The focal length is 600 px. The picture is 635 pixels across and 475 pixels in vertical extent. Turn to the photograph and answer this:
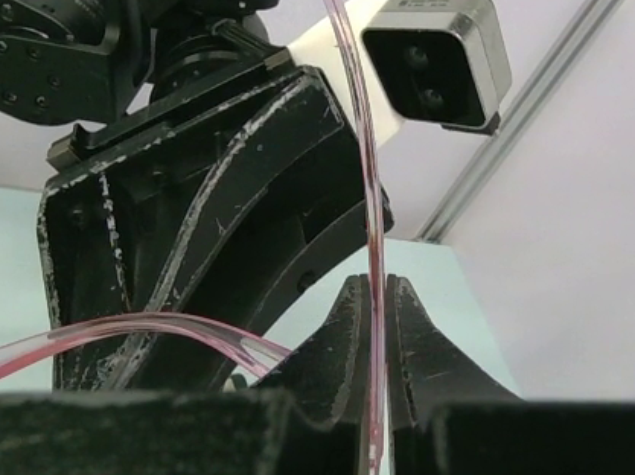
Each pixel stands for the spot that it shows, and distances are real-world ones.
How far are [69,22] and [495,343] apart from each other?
77.2 centimetres

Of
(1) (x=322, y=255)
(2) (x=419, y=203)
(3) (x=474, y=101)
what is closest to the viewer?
(3) (x=474, y=101)

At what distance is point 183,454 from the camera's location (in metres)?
0.034

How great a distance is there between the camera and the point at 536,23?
29.65 inches

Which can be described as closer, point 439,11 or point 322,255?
point 439,11

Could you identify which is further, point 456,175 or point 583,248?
point 456,175

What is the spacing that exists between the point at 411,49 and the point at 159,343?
12.2cm

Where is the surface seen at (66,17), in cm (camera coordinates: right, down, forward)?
(-8.6, -7.6, 21.3)

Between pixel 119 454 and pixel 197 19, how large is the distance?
21.6cm

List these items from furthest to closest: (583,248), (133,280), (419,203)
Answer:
(419,203) > (583,248) > (133,280)

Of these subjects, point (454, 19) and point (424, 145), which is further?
point (424, 145)

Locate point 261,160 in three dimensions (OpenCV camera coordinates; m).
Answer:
(-0.017, -0.023, 0.183)

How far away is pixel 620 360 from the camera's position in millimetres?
671

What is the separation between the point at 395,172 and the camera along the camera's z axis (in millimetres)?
902

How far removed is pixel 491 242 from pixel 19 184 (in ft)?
2.139

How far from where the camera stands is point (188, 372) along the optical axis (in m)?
0.178

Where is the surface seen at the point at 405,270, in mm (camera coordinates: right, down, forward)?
(136, 50, 902)

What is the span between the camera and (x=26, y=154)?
2.498 ft

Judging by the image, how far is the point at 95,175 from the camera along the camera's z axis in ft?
0.615

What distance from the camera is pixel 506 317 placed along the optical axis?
2.778ft

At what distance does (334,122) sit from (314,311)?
59.9cm

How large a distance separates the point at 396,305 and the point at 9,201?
702 mm

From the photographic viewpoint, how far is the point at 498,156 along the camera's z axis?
88.5 cm
